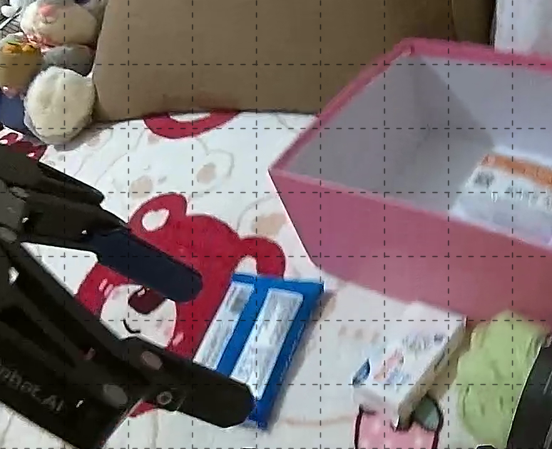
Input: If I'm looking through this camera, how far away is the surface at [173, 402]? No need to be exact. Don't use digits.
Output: sixteen centimetres
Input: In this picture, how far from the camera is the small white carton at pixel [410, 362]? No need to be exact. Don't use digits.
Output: thirty-three centimetres
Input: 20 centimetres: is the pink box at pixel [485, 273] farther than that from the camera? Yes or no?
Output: yes
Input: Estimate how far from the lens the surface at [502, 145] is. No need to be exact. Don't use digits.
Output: forty-seven centimetres
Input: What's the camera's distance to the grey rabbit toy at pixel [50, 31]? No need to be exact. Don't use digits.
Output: eighty-one centimetres
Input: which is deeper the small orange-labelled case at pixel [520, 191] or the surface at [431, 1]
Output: the surface at [431, 1]
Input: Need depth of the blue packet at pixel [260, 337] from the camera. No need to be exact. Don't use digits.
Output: forty centimetres
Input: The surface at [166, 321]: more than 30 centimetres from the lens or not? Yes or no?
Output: yes
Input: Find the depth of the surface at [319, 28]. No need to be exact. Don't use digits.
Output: fifty-three centimetres
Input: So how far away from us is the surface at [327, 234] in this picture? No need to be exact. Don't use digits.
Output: thirty-nine centimetres
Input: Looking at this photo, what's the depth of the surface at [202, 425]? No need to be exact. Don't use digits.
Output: thirty-seven centimetres
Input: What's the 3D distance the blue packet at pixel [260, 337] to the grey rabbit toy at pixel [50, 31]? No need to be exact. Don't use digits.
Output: seventy-one centimetres
